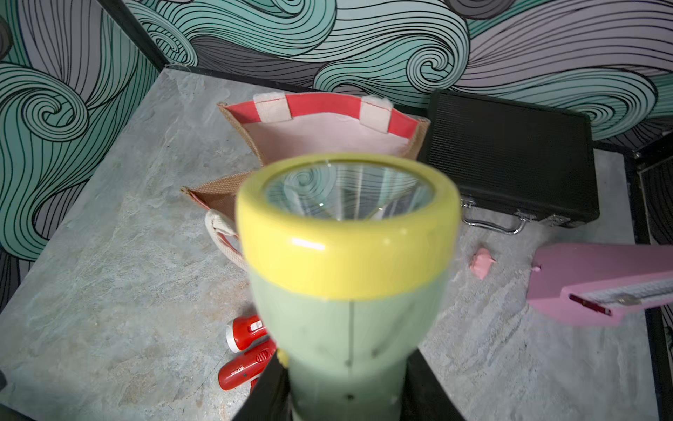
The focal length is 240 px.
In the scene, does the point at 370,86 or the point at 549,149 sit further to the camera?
the point at 370,86

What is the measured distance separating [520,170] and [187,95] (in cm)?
75.3

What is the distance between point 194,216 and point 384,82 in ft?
1.623

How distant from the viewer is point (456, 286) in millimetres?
425

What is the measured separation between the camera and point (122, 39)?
1.856 feet

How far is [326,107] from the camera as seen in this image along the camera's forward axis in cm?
29.3

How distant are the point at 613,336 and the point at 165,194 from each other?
864 millimetres

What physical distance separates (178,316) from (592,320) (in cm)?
67.5

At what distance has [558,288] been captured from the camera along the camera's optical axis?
0.357 meters

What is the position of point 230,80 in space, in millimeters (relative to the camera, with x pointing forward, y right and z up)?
(599, -282, 301)

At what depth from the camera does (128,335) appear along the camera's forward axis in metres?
0.410

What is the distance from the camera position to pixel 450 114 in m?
0.476

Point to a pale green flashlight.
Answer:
(346, 321)

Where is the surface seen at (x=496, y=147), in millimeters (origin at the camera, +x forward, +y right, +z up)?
(448, 293, 106)

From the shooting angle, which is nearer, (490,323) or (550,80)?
(490,323)

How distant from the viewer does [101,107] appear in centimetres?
55.9

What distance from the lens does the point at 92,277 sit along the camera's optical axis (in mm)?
445

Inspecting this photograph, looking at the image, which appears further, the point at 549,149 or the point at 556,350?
the point at 549,149
